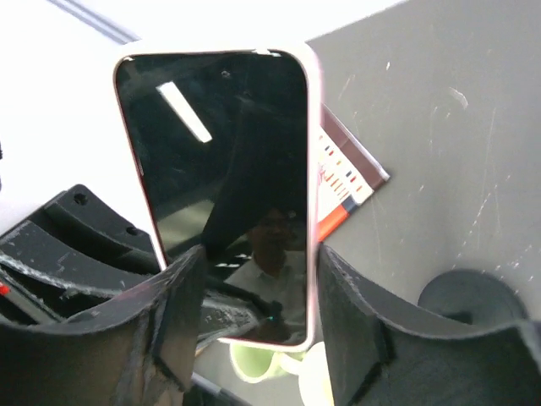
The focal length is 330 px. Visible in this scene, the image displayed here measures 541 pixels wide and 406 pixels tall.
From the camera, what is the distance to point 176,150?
126 millimetres

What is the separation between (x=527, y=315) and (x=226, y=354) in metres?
0.478

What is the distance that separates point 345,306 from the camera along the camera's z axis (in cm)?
9.6

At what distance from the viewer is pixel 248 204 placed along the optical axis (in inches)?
5.30

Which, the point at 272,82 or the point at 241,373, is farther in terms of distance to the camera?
the point at 241,373

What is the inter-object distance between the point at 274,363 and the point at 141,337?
414 millimetres

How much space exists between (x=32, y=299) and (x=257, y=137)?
12.6cm

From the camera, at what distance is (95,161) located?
0.776 meters

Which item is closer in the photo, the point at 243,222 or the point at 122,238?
the point at 243,222

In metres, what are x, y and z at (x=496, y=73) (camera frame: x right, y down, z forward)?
(0.292, -0.171, 0.423)

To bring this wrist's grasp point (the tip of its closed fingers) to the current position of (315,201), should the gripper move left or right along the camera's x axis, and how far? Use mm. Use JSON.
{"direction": "right", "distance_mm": 21}

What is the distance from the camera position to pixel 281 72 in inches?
4.11

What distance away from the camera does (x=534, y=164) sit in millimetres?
372

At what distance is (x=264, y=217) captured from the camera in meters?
0.137

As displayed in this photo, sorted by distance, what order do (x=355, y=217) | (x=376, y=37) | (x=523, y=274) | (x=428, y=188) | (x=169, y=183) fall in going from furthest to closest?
1. (x=376, y=37)
2. (x=355, y=217)
3. (x=428, y=188)
4. (x=523, y=274)
5. (x=169, y=183)

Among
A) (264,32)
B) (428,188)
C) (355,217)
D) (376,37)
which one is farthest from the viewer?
(264,32)

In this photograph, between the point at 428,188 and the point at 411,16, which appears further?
the point at 411,16

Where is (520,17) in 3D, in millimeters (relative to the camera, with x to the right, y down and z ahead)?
(320, -241, 421)

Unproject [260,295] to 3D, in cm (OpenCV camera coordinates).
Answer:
(-0.5, 4.3, 16.0)

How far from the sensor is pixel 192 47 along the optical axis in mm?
106

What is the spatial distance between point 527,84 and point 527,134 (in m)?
0.065

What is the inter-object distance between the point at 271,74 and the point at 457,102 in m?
0.438

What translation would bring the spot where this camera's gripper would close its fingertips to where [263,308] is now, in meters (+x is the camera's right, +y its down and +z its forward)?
(0.000, 0.030, 0.014)

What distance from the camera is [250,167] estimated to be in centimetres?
12.6

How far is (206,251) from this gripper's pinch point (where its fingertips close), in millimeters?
25

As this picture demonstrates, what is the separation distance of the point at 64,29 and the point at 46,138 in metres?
0.251

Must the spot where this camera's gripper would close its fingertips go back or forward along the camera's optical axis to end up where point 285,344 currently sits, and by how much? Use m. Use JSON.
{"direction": "forward", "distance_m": 0.024}
